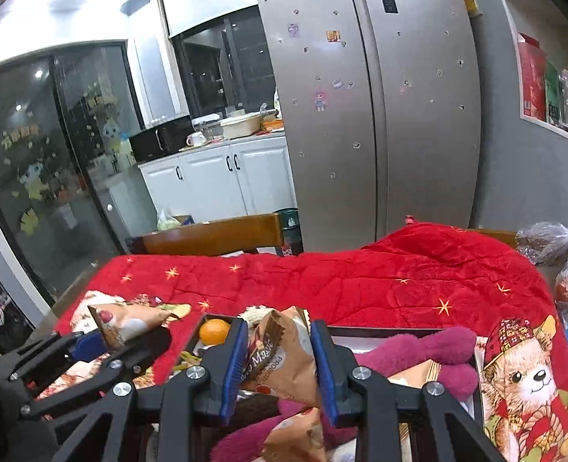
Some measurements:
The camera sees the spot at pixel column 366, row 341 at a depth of 23.4 cm.
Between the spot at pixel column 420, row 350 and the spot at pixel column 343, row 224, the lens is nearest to the spot at pixel column 420, row 350.
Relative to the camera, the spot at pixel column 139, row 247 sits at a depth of 59.7 cm.
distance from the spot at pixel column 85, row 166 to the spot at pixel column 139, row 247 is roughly 138.3 cm
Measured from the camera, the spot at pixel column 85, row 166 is 134.1 cm away.
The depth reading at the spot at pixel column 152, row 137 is 161.0 cm.
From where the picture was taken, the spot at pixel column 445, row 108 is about 78.1 cm away.
